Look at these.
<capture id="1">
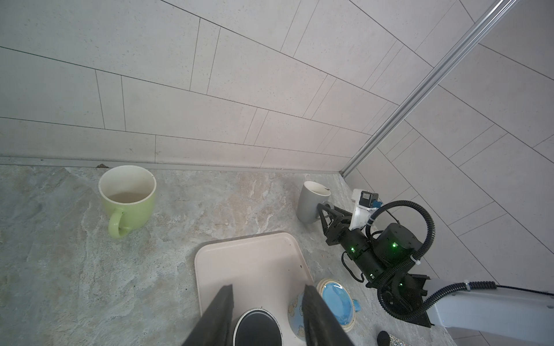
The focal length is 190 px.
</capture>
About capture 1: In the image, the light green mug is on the left.
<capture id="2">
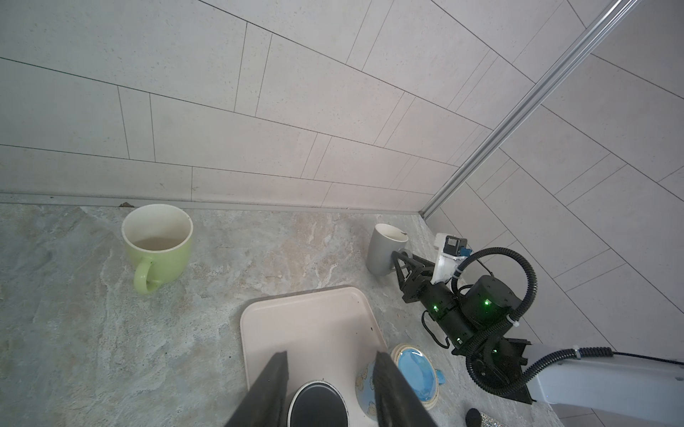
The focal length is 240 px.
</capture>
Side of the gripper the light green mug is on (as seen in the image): left
